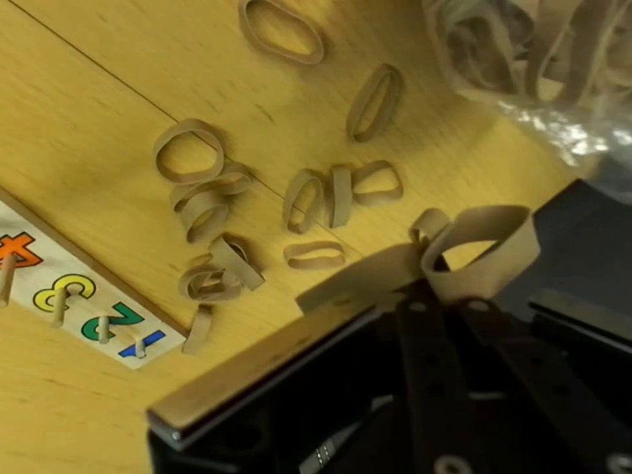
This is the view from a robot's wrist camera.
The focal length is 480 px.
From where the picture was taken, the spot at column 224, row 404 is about 91mm away.
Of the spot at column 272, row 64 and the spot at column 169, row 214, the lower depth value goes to the spot at column 272, row 64.
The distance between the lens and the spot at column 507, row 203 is 436mm.
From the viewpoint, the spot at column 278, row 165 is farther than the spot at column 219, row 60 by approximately 57mm.
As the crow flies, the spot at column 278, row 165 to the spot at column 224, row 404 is 259mm.
